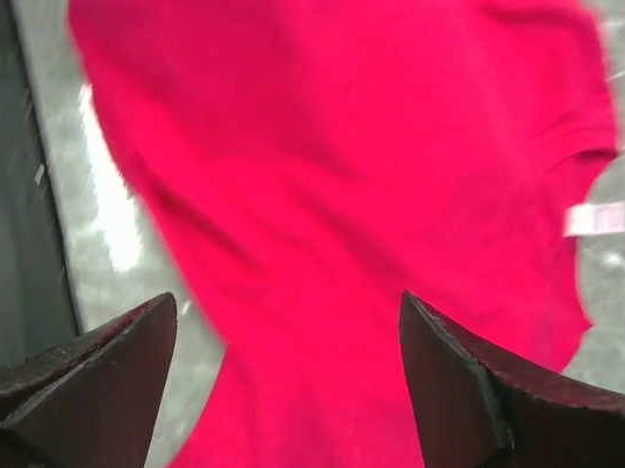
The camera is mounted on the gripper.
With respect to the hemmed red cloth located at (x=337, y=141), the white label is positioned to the right in the frame.
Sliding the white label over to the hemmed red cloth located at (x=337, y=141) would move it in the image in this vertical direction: up.
